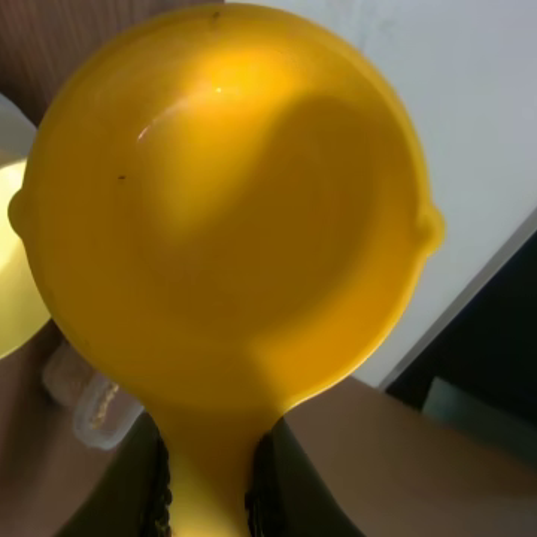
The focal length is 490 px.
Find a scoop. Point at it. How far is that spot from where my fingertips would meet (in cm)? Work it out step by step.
Where the fingertips would meet: at (210, 440), depth ≈ 9.5 cm
Scoop: at (227, 209), depth ≈ 9.6 cm
Ahead = object depth - fingertip depth = 9.6 - 9.5 = 0.1 cm
Right of the fingertips ≈ 0.3 cm
Down from the fingertips ≈ -4.5 cm
Total distance = √(ahead² + right² + down²) = √(0.1² + 0.3² + (-4.5)²) = 4.5 cm
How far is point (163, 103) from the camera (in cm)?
9.0
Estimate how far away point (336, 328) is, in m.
0.091
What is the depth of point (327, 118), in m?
0.088
